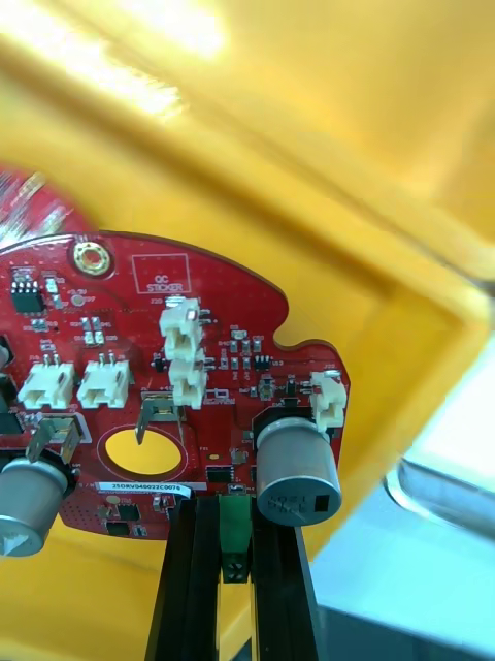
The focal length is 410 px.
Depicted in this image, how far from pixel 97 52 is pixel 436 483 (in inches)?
12.09

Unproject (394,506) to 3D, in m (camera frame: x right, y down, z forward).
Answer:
(0.116, 0.137, 0.297)

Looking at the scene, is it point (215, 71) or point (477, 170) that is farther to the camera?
point (477, 170)

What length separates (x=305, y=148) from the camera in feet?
0.471

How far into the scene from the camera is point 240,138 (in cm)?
14.1

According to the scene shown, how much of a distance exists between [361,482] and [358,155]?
0.166 meters

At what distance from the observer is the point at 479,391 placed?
0.258m

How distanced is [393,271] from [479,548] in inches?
11.47

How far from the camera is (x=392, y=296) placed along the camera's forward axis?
22.2 centimetres

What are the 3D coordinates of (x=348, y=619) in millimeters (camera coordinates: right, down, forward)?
(96, 258, 347)

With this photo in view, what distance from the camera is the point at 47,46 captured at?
0.128 m

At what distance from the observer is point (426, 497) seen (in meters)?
0.263

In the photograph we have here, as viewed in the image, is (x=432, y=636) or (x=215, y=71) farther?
(x=432, y=636)

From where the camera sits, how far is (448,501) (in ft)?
0.884

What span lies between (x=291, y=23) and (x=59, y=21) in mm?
108

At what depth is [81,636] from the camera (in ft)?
0.831

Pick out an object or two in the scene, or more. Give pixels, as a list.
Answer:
- round red circuit board (154,341)
